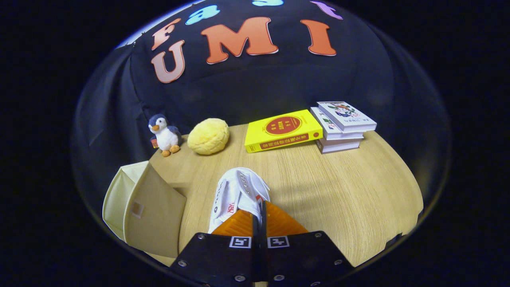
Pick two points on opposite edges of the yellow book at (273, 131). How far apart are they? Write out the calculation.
True span ≈ 27.1 cm
Opposite edges: (245, 138), (319, 122)
Apparent span = √((319 - 245)² + (138 - 122)²) = 76 px
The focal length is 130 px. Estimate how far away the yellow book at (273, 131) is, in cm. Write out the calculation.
Depth = focal length · true span / apparent span = 130 · 27.1 / 76 = 46.4 cm
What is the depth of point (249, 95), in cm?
60.3
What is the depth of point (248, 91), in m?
0.587
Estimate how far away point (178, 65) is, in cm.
48.5
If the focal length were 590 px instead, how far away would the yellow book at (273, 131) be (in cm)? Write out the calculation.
Depth = focal length · true span / apparent span = 590 · 27.1 / 76 = 210.4 cm
